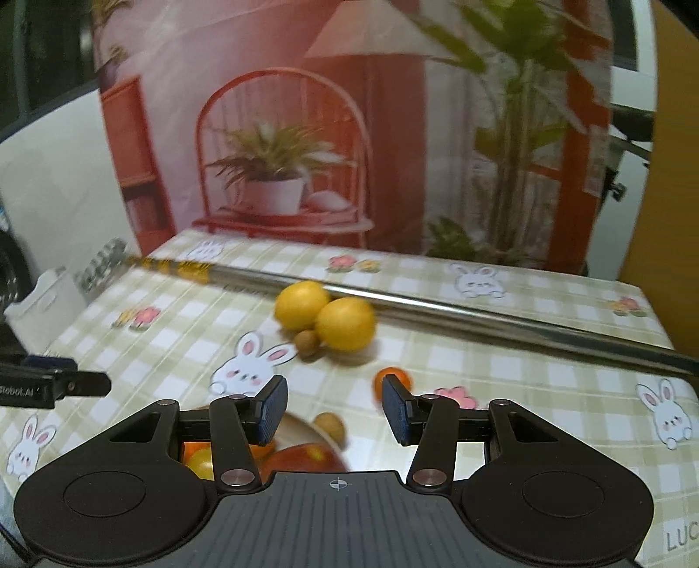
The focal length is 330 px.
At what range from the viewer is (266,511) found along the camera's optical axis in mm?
46

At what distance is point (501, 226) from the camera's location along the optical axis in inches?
23.66

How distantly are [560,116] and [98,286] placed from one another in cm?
98.3

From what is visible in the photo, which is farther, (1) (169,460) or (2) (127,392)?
(2) (127,392)

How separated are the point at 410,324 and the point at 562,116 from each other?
512 mm

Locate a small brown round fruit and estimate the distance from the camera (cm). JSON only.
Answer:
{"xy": [330, 426], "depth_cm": 24.7}

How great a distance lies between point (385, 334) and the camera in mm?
357

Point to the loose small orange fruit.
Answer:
[402, 378]

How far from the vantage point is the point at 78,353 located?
1.175ft

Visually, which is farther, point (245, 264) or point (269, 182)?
point (269, 182)

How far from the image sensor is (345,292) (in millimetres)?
379

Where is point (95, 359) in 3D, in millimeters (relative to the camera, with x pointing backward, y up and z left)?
(-348, -72, 320)

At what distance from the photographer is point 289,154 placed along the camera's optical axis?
2.069ft

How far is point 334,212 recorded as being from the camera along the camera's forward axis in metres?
0.694

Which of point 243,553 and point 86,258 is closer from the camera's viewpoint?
point 243,553

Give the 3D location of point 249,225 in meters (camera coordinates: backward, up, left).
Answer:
(-0.764, 0.196, 0.209)

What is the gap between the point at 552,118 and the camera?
0.435 meters

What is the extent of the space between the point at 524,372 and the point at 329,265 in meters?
0.308

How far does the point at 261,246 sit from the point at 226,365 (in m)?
0.280
